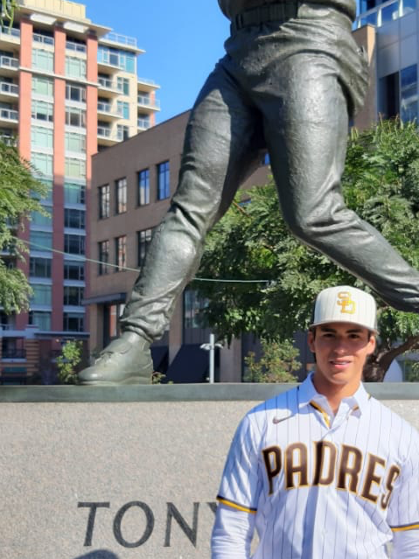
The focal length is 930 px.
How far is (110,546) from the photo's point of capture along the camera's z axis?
332 cm

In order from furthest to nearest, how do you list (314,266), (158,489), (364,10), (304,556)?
(364,10)
(314,266)
(158,489)
(304,556)

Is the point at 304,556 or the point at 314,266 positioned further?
the point at 314,266

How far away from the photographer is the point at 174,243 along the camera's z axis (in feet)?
14.2

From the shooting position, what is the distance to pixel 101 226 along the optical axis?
165 ft

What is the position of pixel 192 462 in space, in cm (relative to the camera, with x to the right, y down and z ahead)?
(-7, 69, 348)

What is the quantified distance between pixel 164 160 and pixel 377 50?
1535cm

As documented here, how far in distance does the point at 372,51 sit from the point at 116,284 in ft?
71.5

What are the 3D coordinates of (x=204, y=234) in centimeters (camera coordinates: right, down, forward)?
(-2, -21, 437)

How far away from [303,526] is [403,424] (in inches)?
15.6

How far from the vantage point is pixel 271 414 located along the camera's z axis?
7.98 ft

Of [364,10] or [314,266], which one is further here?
[364,10]

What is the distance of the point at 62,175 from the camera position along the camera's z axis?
73.3 m

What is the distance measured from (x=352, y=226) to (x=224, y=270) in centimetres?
1601

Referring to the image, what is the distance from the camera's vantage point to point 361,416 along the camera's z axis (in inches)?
95.6

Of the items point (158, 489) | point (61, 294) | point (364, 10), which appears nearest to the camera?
point (158, 489)

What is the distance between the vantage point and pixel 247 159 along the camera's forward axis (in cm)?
460

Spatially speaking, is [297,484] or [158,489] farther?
[158,489]

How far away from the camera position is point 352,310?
2.43m

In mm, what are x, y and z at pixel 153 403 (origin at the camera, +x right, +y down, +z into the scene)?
(-218, 487, 3649)

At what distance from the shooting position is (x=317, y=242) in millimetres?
4320

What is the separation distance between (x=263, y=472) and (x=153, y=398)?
4.73 feet

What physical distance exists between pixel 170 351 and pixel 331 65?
38709 millimetres
